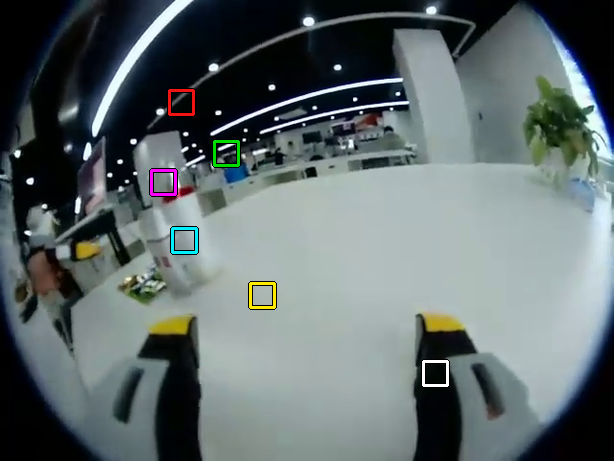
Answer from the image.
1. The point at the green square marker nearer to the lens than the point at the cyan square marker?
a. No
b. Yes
a. No
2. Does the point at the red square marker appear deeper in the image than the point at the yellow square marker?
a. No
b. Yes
b. Yes
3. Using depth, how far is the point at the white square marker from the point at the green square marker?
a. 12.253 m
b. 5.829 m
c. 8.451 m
b. 5.829 m
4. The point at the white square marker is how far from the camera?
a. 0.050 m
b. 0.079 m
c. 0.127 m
a. 0.050 m
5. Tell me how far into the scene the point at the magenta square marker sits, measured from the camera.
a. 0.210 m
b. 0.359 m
a. 0.210 m
